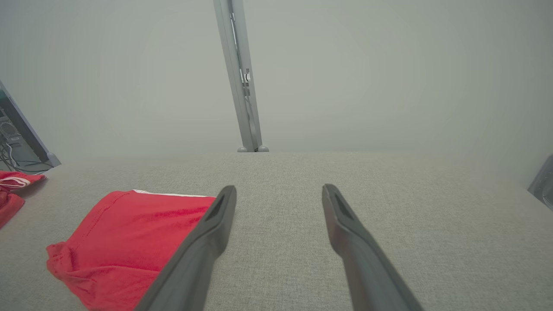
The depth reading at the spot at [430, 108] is 0.61m.
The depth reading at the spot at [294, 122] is 0.71m.
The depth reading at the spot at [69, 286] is 0.20m.
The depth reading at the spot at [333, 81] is 0.62m.
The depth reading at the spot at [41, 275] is 0.25m.
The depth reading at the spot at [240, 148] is 0.80m.
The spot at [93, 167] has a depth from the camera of 0.50m.
